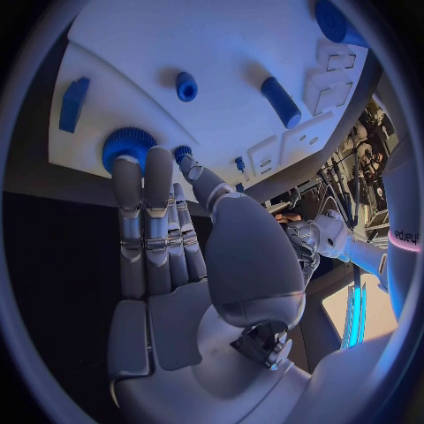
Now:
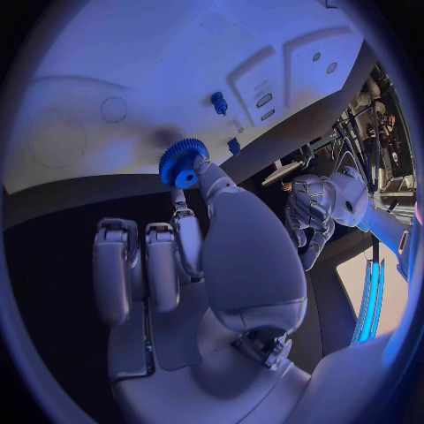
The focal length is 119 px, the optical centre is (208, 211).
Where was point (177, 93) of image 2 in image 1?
[219, 154]
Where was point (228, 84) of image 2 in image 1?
[247, 154]
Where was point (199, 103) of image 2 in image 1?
[227, 161]
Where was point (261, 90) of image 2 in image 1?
[264, 158]
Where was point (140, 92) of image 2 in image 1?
[201, 148]
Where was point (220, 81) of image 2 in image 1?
[242, 152]
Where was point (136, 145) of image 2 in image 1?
[181, 177]
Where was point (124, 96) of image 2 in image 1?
[193, 148]
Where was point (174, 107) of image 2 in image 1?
[214, 161]
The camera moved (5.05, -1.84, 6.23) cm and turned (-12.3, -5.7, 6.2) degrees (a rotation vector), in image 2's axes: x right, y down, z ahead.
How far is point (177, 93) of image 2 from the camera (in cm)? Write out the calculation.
In image 1: (219, 154)
Lens distortion: too large to triangulate
Estimated depth ≈ 8.4 cm
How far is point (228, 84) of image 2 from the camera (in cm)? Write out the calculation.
In image 1: (247, 154)
Lens distortion: too large to triangulate
Estimated depth ≈ 9.4 cm
